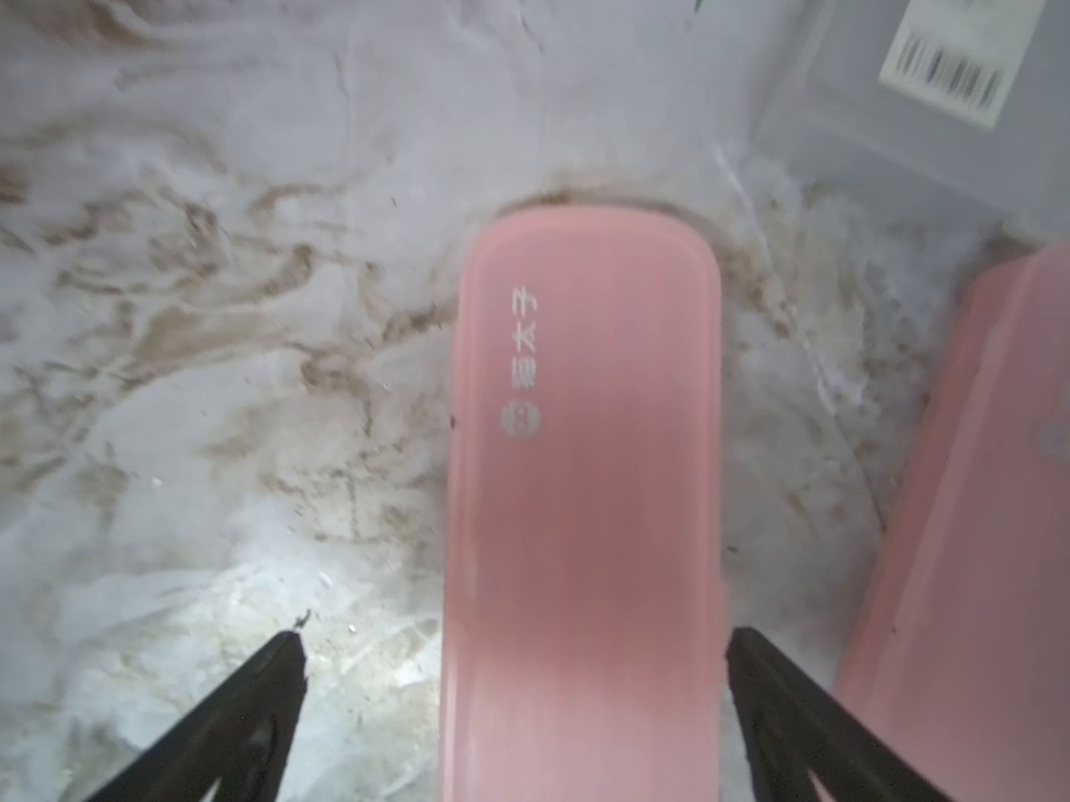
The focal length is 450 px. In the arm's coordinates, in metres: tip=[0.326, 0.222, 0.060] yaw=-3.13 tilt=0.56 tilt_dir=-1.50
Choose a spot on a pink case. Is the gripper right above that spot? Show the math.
Pink case: pixel (582, 616)
Going straight down, the gripper lands at: (523, 614)
Offset right in the image: about 0.015 m
Offset up in the image: about 0.000 m
Image right, in the arm's axes = (cos(yaw), sin(yaw)) = (cos(-3.13), sin(-3.13)) = (-1.000, -0.012)
Image up, in the arm's axes = (-sin(yaw), cos(yaw)) = (0.012, -1.000)
Move = offset right * image right + offset up * image up = 0.015 * (-1.000, -0.012) + 0.000 * (0.012, -1.000) = (-0.015, 0.000) m
New position = tip + move = (0.326, 0.222) + (-0.015, 0.000) = (0.311, 0.222) m
Length of the move = sqrt((-0.015)^2 + 0.000^2) = 0.015 m
Lined up (within 0.02 m)? 0.015 < 0.02, so yes
